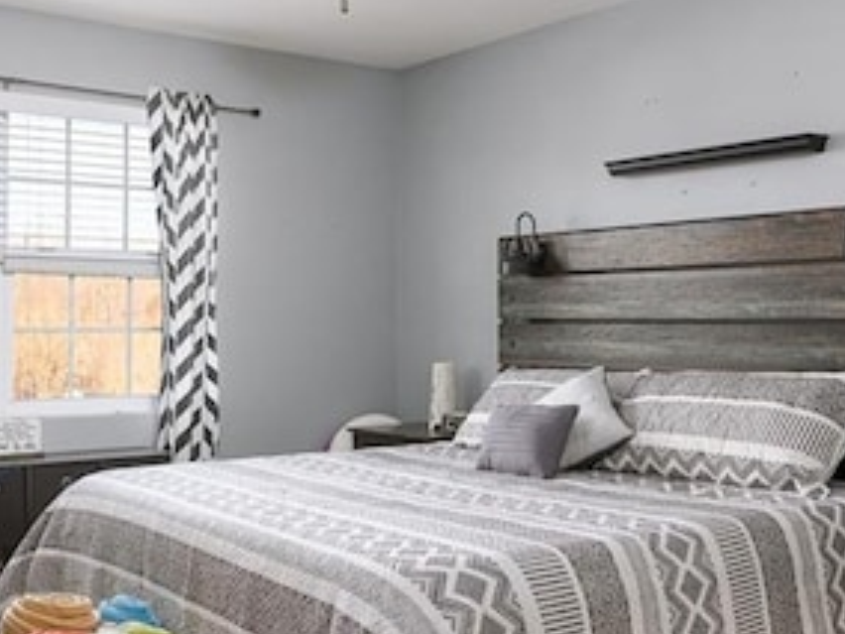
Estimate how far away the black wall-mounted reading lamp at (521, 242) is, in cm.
526.2
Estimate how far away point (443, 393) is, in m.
5.480
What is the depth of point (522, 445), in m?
3.895
